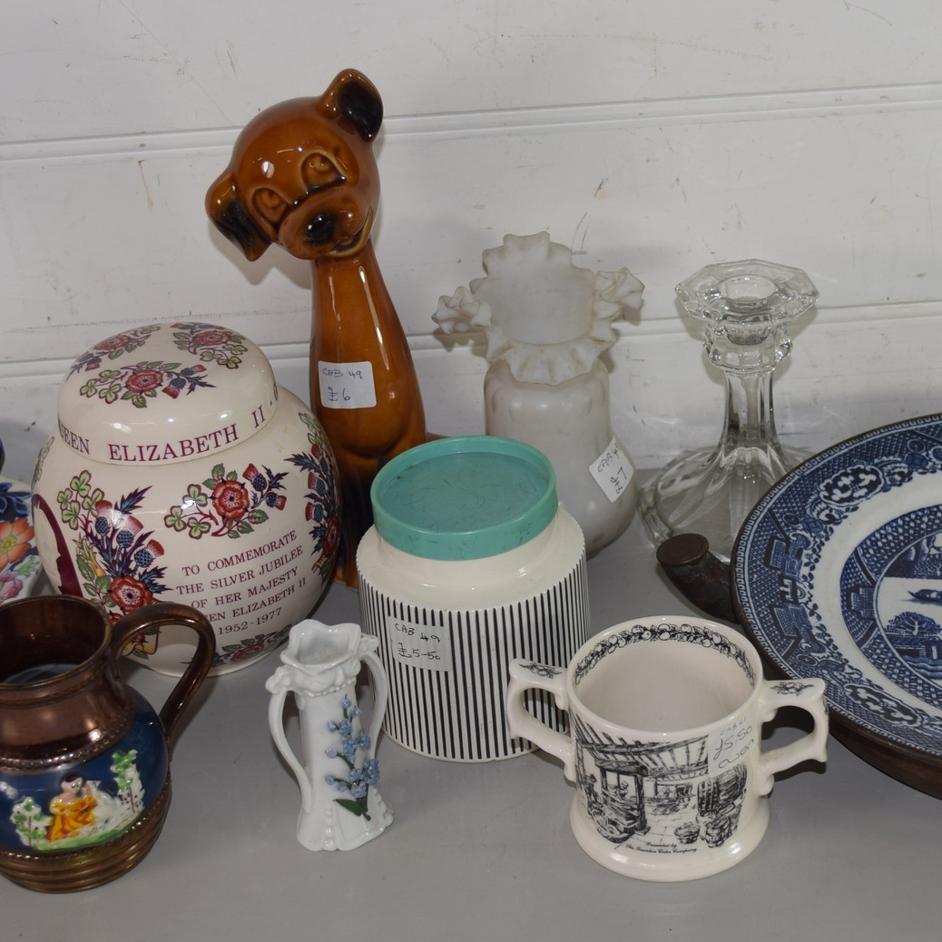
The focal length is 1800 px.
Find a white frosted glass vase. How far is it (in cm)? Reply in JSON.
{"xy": [556, 371], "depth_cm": 77.5}
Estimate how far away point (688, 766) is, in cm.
64.5
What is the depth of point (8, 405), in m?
0.882
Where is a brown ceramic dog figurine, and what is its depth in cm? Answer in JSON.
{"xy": [329, 230], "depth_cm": 72.8}
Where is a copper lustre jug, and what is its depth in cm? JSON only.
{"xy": [58, 738], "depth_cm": 65.0}
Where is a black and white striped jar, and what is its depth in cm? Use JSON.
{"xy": [466, 589], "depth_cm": 69.4}
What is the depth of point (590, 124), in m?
0.812
